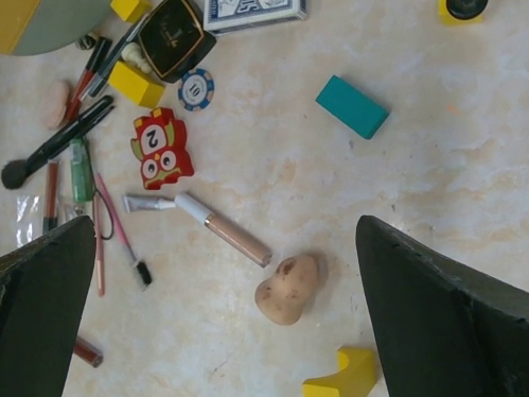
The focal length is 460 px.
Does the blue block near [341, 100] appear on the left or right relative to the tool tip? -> right
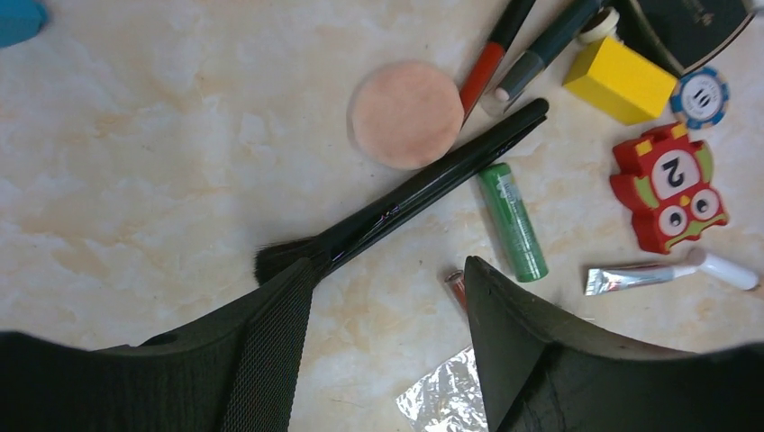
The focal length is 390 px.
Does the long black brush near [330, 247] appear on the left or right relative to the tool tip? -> left
